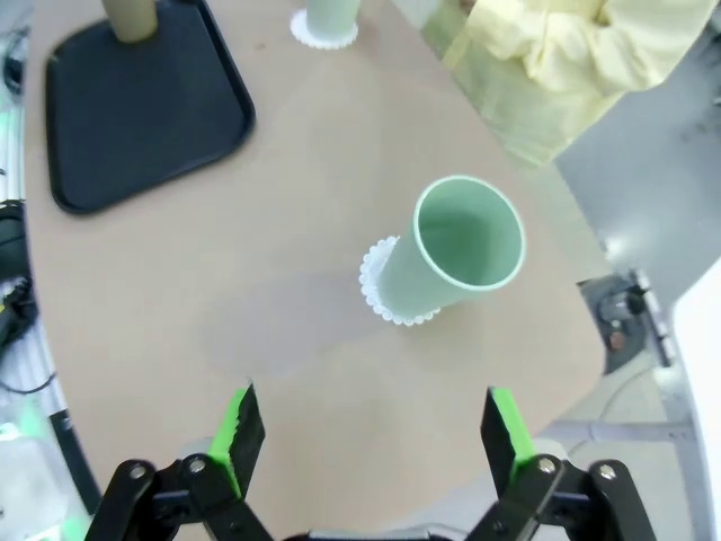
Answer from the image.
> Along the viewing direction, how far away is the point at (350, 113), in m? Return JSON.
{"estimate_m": 0.472}
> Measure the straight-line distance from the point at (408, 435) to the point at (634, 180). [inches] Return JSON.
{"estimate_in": 81.3}
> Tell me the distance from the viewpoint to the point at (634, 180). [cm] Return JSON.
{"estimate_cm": 176.1}
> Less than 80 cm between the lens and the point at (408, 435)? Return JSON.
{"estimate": true}
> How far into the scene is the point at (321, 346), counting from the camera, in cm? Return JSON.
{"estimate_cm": 39.7}
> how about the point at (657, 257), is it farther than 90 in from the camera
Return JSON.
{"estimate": false}
